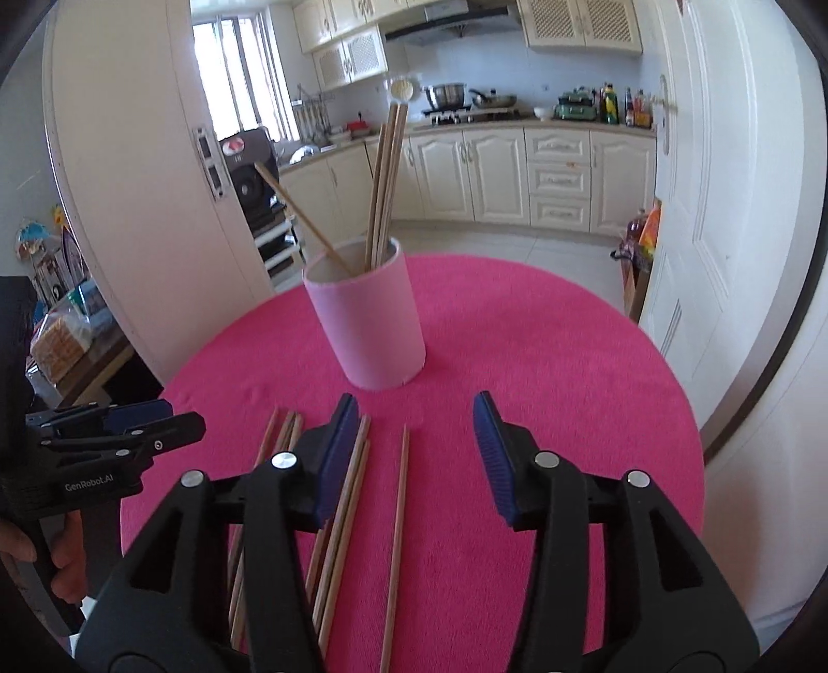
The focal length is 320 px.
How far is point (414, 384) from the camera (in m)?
0.271
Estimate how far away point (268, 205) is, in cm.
92.2
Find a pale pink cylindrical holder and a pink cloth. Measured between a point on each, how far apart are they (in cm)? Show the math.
Pale pink cylindrical holder: at (369, 319), depth: about 23.0 cm
Pink cloth: at (567, 370), depth: about 24.7 cm
Gap in the image plane: about 16.8 cm
Depth gap = 24.7 - 23.0 = 1.7 cm
Straight-line distance = sqrt(gap in the image plane^2 + depth gap^2) = sqrt(16.8^2 + 1.7^2) = 16.9 cm
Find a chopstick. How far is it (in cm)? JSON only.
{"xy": [403, 456], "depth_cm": 21.3}
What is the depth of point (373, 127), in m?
2.595
